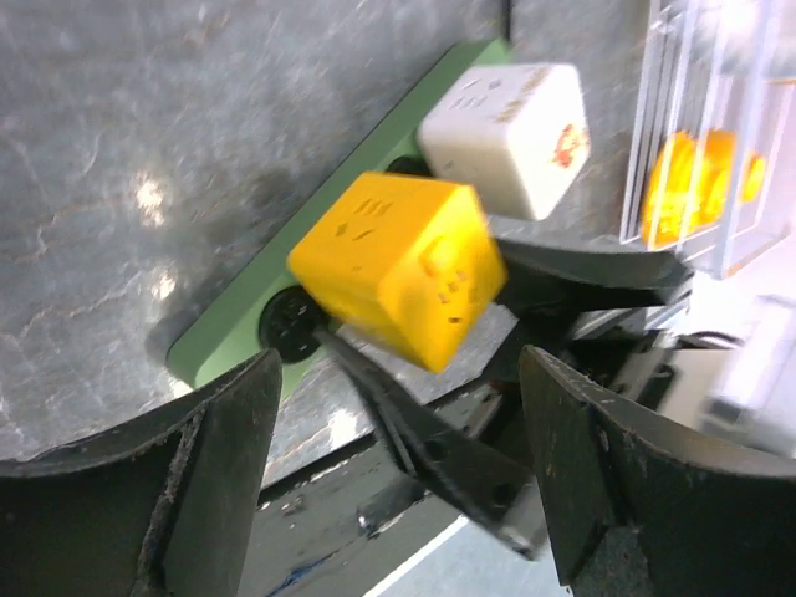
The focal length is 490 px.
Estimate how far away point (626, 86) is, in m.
0.458
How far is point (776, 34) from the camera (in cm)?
39.2
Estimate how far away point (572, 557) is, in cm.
10.4
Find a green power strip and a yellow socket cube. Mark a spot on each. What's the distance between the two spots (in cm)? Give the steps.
Green power strip: pixel (222, 338), depth ≈ 20.4 cm
Yellow socket cube: pixel (402, 261), depth ≈ 17.5 cm
Gap across the image ≈ 8.2 cm
Depth gap = 20.4 - 17.5 = 2.9 cm
Straight-line distance = √(gap across the image² + depth gap²) = √(8.2² + 2.9²) = 8.7 cm
